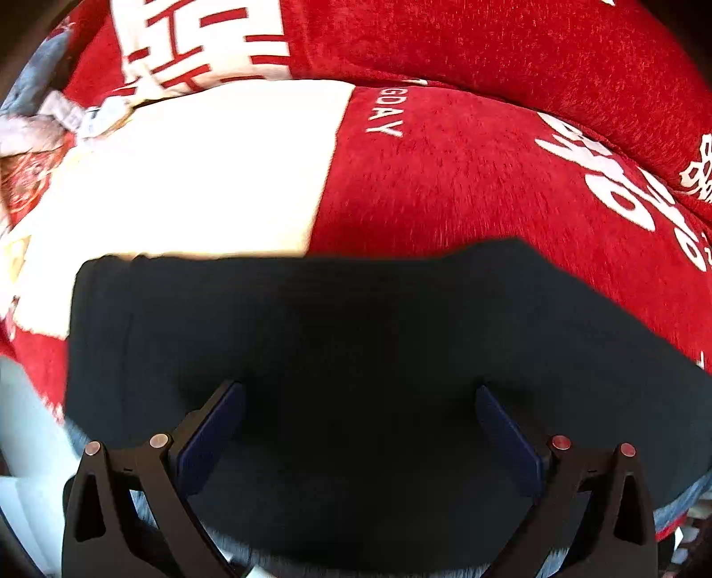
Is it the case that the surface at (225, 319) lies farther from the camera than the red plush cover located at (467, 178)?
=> Nope.
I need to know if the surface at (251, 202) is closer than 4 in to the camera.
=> Nope.
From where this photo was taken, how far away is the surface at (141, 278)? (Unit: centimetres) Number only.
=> 12.8
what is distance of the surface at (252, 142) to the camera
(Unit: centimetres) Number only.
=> 20.1
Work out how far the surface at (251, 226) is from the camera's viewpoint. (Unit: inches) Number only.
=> 6.4
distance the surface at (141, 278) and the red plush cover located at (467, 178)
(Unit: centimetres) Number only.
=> 22.3
